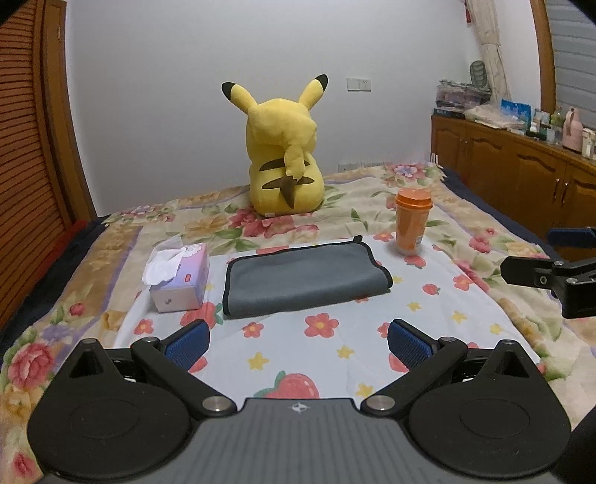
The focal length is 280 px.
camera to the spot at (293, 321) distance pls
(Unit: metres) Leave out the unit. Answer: 0.441
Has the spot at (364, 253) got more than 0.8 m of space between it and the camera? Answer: No
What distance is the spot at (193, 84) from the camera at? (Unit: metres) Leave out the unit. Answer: 1.369
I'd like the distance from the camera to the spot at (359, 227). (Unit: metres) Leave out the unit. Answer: 0.747
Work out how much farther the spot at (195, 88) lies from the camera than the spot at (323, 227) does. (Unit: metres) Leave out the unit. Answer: 0.639
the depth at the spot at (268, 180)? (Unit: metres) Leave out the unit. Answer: 0.787
